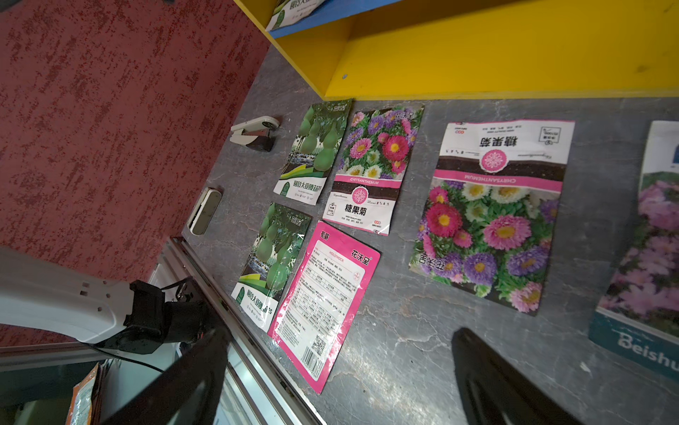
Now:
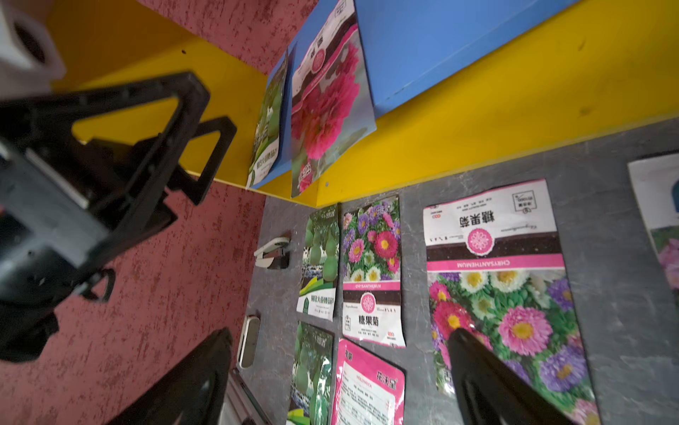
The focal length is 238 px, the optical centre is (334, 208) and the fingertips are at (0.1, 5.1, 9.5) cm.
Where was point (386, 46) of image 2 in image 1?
out of view
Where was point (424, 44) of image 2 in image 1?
out of view
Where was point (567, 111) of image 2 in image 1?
[626, 65]
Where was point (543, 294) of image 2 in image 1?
[535, 208]
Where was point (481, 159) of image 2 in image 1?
[525, 89]
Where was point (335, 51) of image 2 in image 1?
out of view
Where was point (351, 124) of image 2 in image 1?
out of view
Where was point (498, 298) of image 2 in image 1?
[493, 207]
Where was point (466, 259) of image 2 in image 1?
[475, 173]
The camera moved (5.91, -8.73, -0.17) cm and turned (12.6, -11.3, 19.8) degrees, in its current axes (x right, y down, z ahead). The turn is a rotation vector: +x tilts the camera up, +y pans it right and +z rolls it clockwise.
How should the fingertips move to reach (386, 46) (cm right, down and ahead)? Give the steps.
Same point in image 1: out of view, so can't triangulate
Depth by eye ≈ 17.0 cm
Right of the camera ≈ 3.7 cm
Down from the camera ≈ -10.7 cm
Offset = (right, down, depth) − fingertips = (3.7, -10.7, 17.0) − (0.1, 5.1, 9.5) = (3.6, -15.8, 7.5) cm
Between the fingers? no
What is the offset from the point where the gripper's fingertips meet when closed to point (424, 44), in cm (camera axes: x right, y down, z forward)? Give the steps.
Same point in image 1: out of view, so can't triangulate
Depth by eye ≈ 14.1 cm
Right of the camera ≈ 5.3 cm
Down from the camera ≈ -9.1 cm
Offset = (right, down, depth) − fingertips = (5.3, -9.1, 14.1) − (0.1, 5.1, 9.5) = (5.2, -14.2, 4.6) cm
Between the fingers? no
